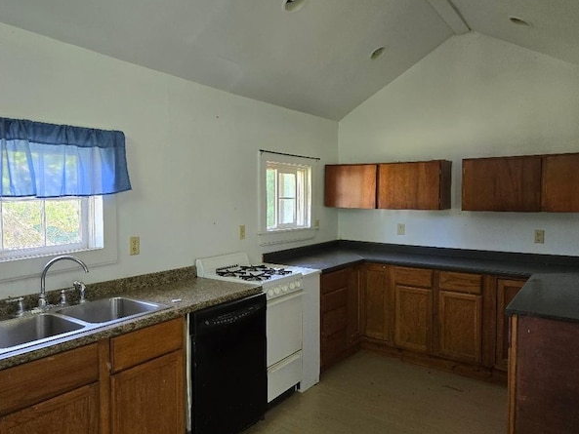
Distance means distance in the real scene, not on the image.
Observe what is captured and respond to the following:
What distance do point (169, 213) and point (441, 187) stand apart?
237cm

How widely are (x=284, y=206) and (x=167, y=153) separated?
151 cm

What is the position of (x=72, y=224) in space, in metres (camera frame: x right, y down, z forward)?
(-1.25, 0.04, 2.51)

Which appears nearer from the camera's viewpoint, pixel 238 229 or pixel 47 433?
pixel 47 433

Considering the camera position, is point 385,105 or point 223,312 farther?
point 385,105

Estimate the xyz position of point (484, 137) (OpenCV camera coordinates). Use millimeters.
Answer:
(1769, -725, 3966)

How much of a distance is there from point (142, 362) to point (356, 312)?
2322mm

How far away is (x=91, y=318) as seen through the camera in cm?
241

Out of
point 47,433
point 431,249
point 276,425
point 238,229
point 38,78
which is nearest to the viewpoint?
point 47,433

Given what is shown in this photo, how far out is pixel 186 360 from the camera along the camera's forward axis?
2.37m

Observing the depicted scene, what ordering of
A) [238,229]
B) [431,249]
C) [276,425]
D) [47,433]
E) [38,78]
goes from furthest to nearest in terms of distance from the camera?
[431,249] > [238,229] > [276,425] > [38,78] > [47,433]

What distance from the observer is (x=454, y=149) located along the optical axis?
4.13 metres

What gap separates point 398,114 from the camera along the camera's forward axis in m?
4.42

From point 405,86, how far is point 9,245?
3646 mm

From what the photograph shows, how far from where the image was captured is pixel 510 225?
3.85 meters

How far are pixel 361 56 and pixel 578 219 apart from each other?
2223 mm

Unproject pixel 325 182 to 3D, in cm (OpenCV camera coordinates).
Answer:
(38, -36, 456)

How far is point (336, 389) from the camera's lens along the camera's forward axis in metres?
3.35

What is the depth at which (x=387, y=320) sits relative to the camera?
155 inches

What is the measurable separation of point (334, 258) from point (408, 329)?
0.89 metres

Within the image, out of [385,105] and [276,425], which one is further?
[385,105]

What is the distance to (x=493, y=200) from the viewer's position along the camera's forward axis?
3.60 meters

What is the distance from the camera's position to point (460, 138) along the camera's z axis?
4.09 m
